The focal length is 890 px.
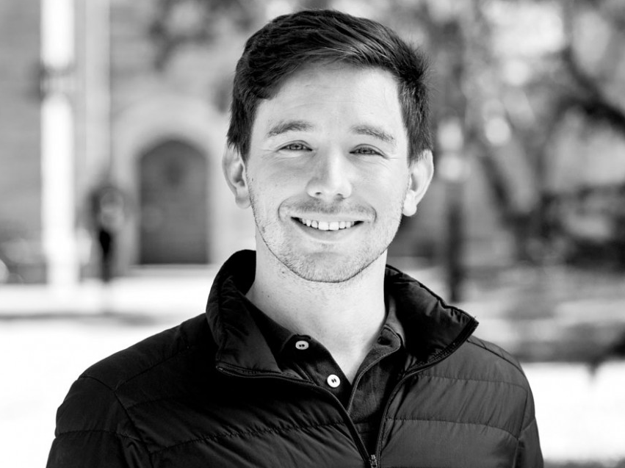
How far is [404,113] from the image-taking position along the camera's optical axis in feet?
7.27

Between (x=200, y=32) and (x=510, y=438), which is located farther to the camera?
(x=200, y=32)

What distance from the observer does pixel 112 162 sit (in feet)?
69.6

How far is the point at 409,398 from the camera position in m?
2.04

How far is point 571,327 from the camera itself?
40.1 feet

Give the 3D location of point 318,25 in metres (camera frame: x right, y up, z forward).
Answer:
(0.01, 0.50, 2.11)

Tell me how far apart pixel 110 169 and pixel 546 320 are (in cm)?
1164

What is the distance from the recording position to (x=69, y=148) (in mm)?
18635

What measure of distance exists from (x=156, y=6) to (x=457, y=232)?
5614 millimetres

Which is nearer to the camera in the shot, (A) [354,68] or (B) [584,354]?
(A) [354,68]

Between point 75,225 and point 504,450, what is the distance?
17610 mm

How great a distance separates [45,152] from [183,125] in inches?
172

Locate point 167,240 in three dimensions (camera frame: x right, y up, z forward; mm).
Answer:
(-3608, -164, 22036)

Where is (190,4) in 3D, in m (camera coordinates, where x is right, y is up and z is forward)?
(-1.76, 3.32, 12.85)

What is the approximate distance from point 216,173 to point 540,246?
16457 millimetres

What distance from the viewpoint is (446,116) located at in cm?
1268

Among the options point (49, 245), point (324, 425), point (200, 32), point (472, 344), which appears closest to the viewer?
point (324, 425)

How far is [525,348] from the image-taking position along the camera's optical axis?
10.6m

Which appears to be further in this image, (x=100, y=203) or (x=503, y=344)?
(x=100, y=203)

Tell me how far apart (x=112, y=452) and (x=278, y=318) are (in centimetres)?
53

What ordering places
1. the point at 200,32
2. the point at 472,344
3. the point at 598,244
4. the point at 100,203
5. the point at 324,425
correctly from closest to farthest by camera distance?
the point at 324,425 → the point at 472,344 → the point at 598,244 → the point at 200,32 → the point at 100,203

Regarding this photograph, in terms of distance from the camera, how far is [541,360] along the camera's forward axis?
32.9 feet

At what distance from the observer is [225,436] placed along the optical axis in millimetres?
1864
